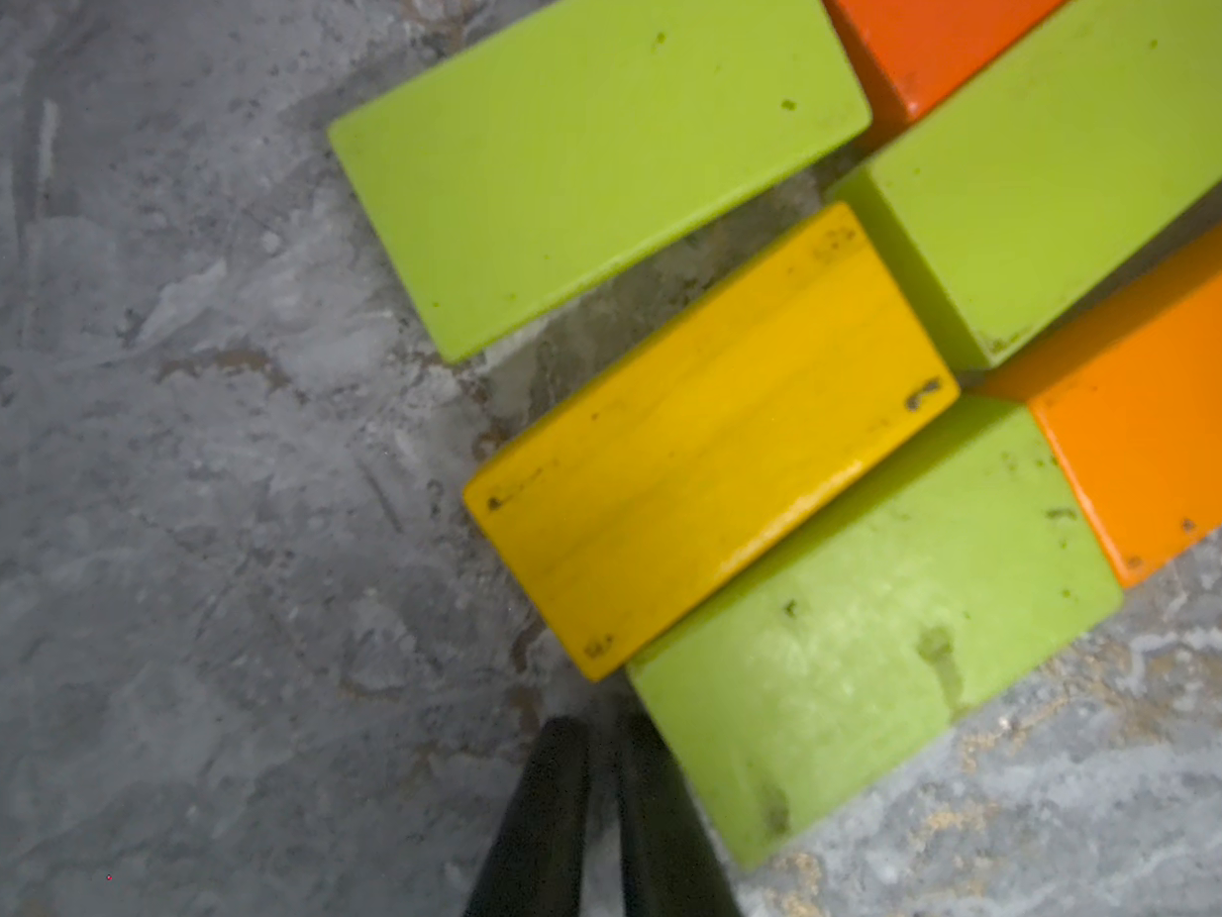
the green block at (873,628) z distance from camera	8 cm
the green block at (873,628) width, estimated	3 cm
